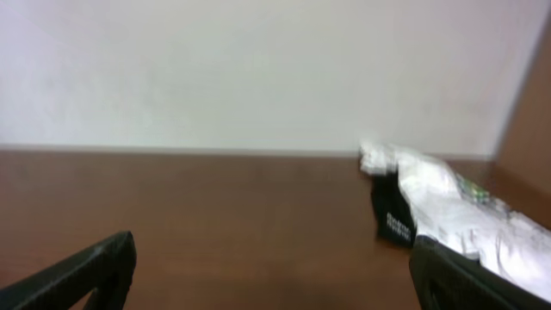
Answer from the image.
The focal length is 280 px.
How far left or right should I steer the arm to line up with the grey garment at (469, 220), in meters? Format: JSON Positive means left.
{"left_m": -0.264}

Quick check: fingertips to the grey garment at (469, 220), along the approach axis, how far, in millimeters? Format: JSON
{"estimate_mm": 233}

